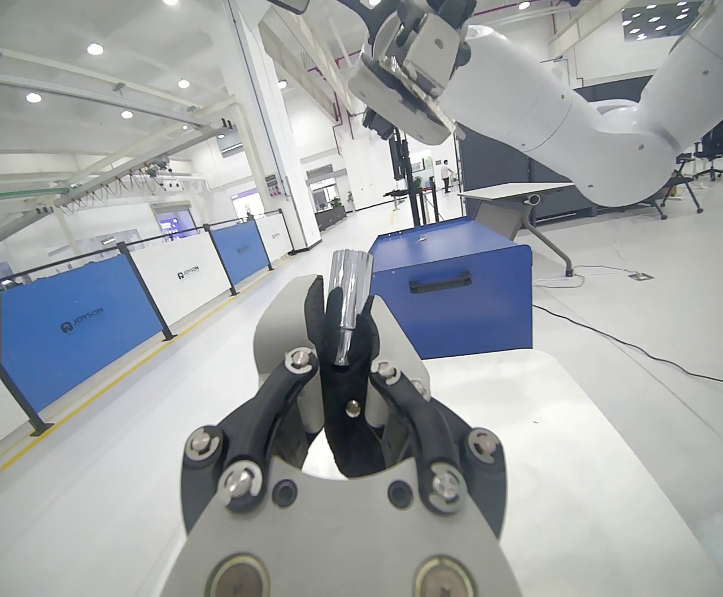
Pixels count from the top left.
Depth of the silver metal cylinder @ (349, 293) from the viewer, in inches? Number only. 5
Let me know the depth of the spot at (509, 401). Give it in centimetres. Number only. 47
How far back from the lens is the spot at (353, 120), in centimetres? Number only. 712
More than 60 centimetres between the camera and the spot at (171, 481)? Yes.
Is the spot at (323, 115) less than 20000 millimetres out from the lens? Yes.
